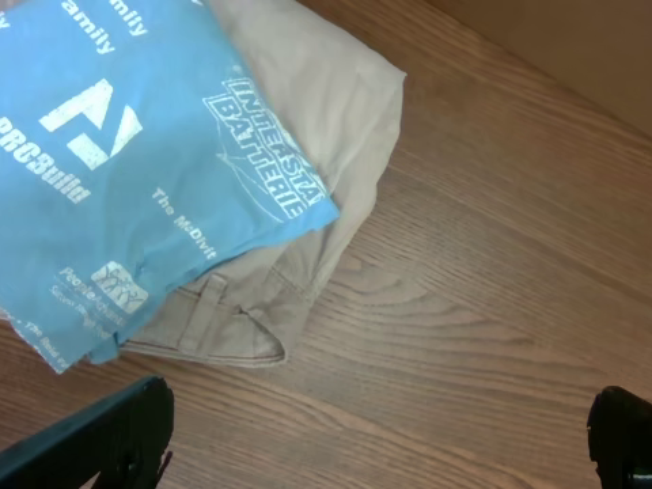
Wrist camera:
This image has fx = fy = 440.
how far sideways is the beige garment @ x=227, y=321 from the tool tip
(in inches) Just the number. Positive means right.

-4.2

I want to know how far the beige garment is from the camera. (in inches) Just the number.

11.8

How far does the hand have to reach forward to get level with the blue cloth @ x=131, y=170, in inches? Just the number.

7.2

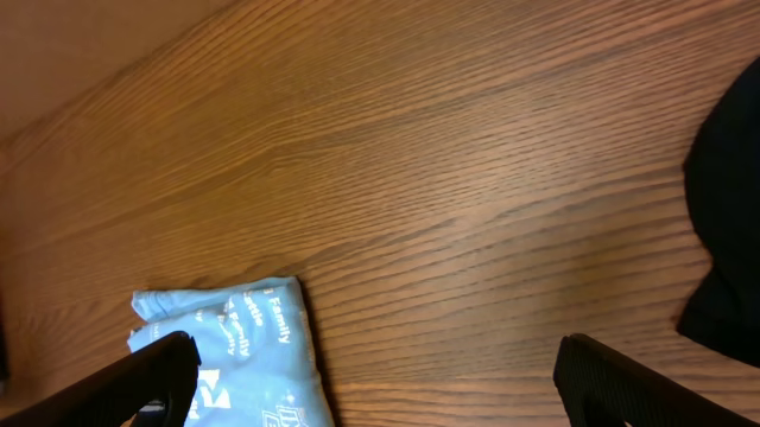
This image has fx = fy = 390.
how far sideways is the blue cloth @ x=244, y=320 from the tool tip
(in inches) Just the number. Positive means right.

-4.6

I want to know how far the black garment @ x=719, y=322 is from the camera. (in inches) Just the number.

9.0

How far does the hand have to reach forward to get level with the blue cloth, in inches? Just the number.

7.7

